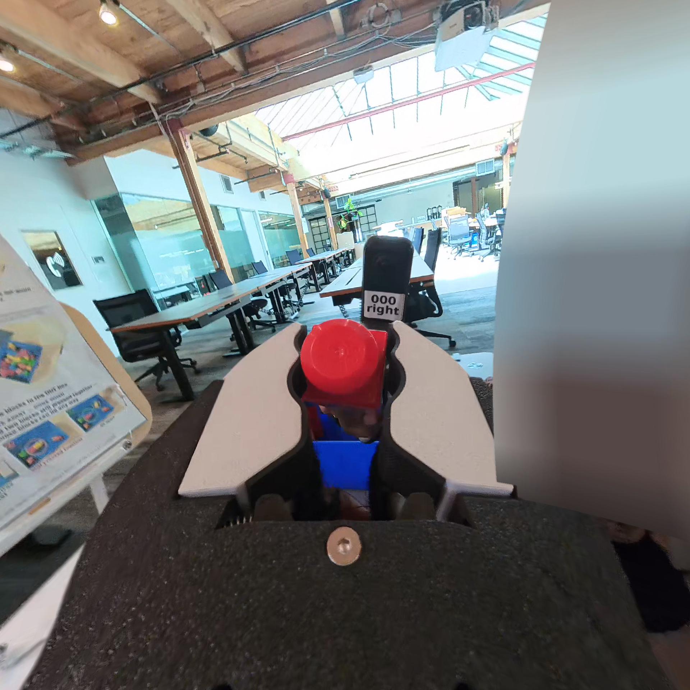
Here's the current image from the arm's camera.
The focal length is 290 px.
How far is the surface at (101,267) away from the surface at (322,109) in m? 4.52
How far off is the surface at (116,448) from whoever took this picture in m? 0.38
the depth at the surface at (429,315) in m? 2.27
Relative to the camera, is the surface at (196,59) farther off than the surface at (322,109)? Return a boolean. false
